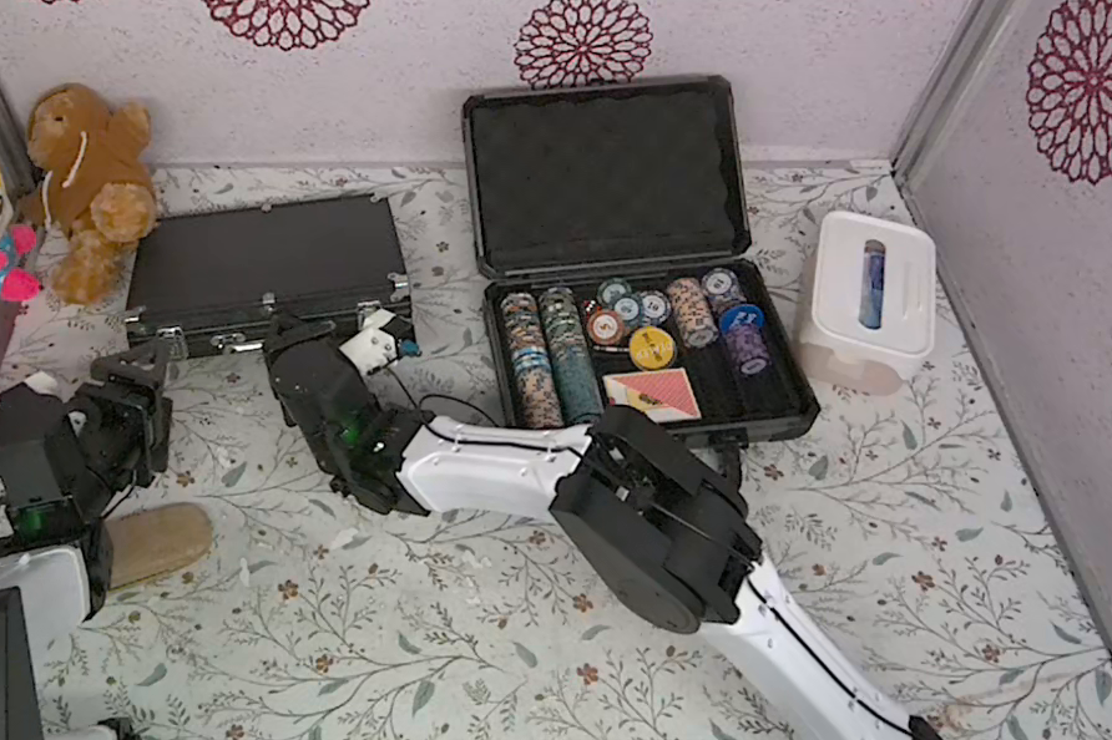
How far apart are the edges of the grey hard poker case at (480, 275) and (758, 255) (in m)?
0.334
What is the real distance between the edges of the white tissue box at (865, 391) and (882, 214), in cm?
21.2
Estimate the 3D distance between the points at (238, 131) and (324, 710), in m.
0.725
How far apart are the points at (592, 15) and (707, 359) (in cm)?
42.8
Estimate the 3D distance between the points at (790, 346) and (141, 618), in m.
0.720
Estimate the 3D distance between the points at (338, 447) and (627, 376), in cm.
37.3
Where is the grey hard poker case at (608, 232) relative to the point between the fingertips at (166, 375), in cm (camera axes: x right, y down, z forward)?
46.8, -14.5, 18.4
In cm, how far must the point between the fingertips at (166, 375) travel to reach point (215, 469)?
12.7
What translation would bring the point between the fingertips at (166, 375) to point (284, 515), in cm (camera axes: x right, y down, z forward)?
11.1, 14.5, 3.2
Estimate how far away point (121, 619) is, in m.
0.866
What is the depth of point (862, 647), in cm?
85.3
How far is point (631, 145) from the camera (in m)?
1.098
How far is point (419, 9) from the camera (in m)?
1.103
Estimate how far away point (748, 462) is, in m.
0.969
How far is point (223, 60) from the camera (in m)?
1.154
